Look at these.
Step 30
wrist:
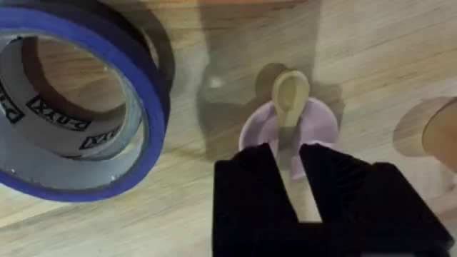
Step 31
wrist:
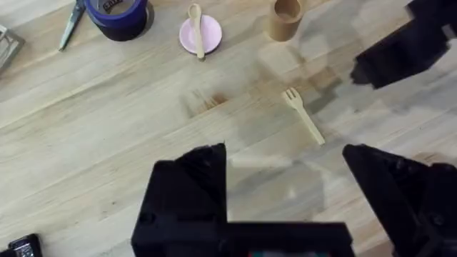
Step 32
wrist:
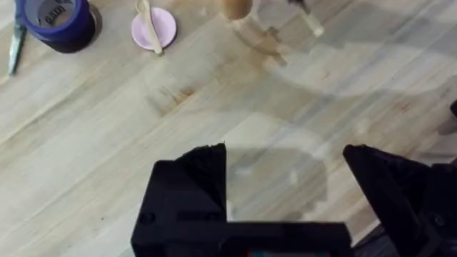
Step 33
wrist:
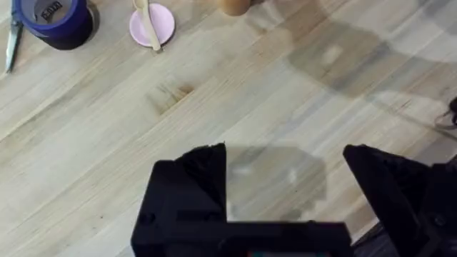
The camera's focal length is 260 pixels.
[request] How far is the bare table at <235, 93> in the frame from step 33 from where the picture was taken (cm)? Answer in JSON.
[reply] {"estimate_cm": 44.7}
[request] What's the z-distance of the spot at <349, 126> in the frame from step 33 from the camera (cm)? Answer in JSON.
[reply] {"estimate_cm": 43.6}
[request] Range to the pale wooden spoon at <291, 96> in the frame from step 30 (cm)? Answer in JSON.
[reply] {"estimate_cm": 18.3}
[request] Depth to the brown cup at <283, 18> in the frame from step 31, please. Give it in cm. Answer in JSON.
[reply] {"estimate_cm": 47.1}
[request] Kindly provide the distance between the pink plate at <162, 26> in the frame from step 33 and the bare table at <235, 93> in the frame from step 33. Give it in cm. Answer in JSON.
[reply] {"estimate_cm": 17.6}
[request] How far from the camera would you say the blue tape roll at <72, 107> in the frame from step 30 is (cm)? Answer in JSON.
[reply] {"estimate_cm": 18.9}
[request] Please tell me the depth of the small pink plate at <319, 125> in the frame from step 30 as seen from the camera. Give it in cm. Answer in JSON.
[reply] {"estimate_cm": 20.5}
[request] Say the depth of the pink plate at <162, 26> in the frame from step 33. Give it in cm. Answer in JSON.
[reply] {"estimate_cm": 45.7}
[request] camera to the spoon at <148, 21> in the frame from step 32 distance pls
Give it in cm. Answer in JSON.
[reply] {"estimate_cm": 45.6}
